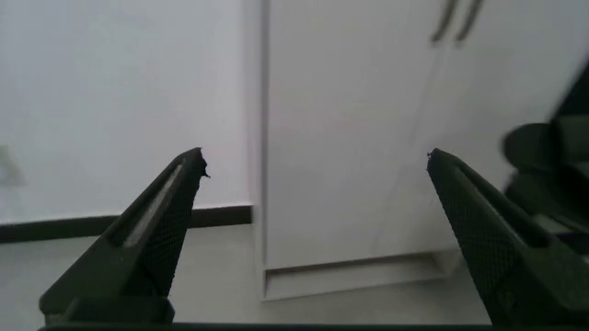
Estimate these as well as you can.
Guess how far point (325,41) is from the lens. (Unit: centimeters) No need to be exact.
34

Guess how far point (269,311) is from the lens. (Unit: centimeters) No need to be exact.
64

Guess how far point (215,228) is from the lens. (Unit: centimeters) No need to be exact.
78

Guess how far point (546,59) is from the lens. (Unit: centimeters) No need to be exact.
42

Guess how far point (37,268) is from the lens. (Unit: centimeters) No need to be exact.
67

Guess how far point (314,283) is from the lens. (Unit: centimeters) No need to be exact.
68

